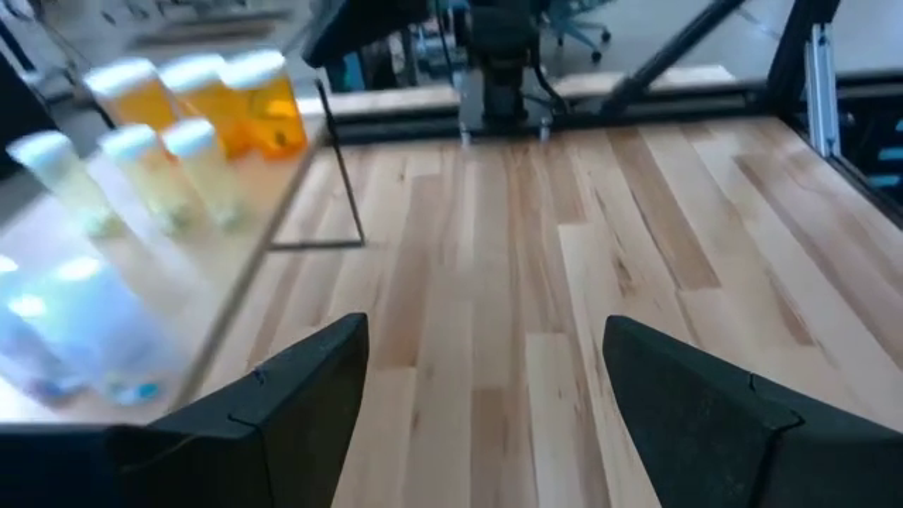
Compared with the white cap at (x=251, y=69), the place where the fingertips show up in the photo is lower.
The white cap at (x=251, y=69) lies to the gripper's left.
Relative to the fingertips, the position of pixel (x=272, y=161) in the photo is higher.
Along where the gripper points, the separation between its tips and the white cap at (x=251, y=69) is 9.7 inches.
